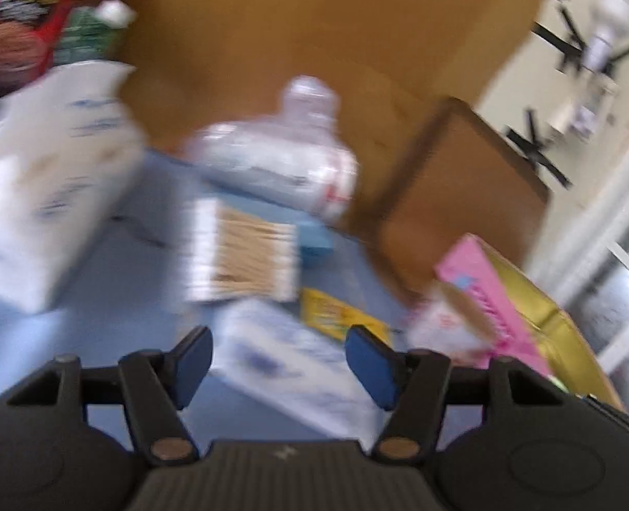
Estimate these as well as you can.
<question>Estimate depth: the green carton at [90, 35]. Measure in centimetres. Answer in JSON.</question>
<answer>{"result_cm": 24.7}</answer>
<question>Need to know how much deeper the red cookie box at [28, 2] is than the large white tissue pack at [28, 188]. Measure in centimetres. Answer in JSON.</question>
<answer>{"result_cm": 6.6}</answer>
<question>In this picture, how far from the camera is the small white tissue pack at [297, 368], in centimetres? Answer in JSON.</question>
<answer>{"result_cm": 21.5}</answer>
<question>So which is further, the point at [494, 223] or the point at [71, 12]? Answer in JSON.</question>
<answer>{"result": "point at [494, 223]"}</answer>
